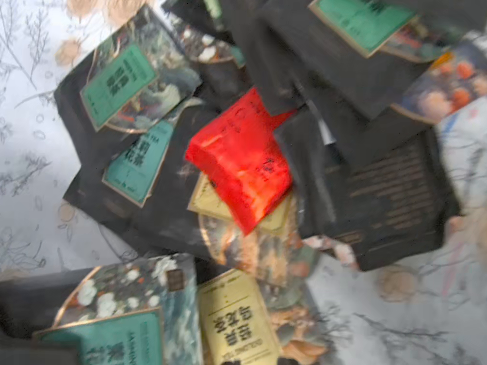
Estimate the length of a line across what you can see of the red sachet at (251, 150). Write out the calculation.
Physical size: about 5.1 cm
Endpoints: (221, 113), (285, 192)
Size in pixels = sqrt((285 - 221)^2 + (192 - 113)^2) = 102 px
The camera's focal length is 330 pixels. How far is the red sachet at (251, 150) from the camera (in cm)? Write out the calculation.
Distance = focal length * physical size / size in pixels = 330 * 5.1 / 102 = 16.5 cm
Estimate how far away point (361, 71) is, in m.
0.14
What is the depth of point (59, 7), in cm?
24.3
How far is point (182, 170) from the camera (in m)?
0.18
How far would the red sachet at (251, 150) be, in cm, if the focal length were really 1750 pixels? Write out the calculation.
Distance = focal length * physical size / size in pixels = 1750 * 5.1 / 102 = 87.5 cm
